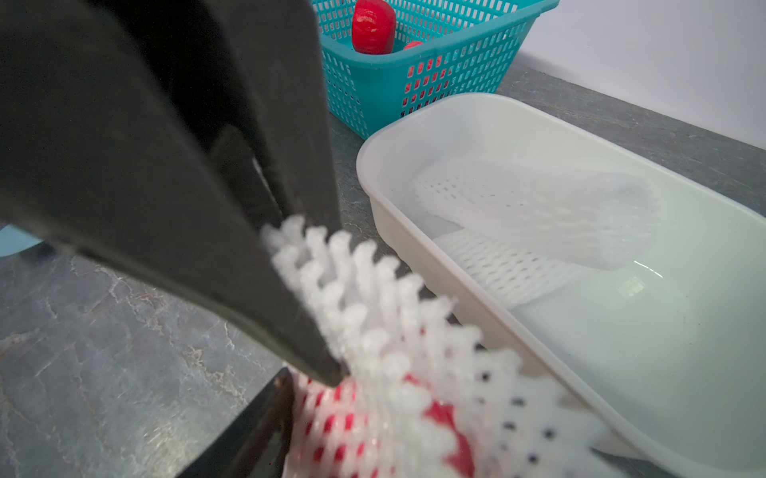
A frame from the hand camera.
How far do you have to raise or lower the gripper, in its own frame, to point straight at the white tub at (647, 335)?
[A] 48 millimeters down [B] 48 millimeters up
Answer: A
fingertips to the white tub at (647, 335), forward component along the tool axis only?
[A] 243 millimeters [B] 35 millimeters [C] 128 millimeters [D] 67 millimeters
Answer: D
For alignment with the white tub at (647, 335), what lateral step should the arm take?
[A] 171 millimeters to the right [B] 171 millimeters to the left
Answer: A
